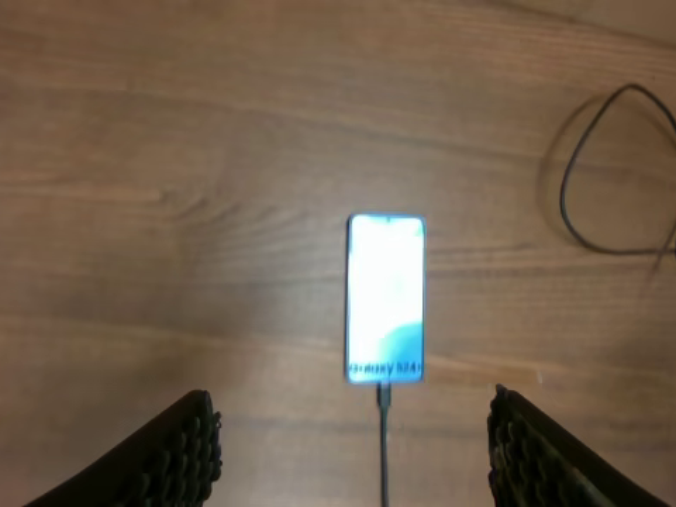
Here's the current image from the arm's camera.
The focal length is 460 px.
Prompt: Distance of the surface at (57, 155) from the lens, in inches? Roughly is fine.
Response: 16 in

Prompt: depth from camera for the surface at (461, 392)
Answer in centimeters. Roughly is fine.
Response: 45 cm

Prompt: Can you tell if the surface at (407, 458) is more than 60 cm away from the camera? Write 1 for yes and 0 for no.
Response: 0

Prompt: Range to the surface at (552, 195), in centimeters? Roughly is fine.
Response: 49 cm

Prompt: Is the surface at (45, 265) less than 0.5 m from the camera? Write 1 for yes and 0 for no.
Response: 1

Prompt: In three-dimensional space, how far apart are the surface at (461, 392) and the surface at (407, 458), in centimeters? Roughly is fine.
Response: 8 cm

